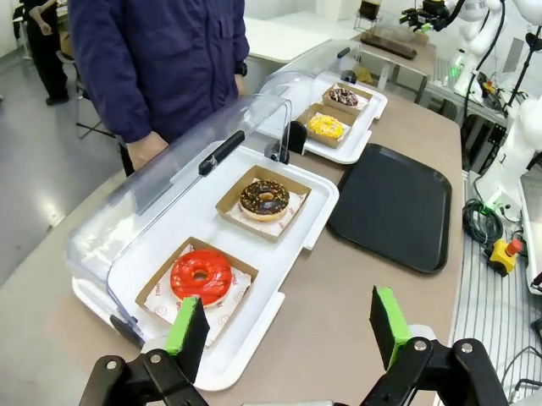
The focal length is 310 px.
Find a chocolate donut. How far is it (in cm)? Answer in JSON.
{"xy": [264, 199], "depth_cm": 57.0}
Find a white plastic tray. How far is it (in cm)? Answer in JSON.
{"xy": [192, 216], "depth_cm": 55.2}
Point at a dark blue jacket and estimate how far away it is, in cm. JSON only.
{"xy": [157, 59], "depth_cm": 56.9}
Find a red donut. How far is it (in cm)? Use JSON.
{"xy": [200, 272], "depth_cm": 45.4}
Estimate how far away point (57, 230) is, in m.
1.491
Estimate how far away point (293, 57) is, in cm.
116.5
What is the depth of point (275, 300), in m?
0.441
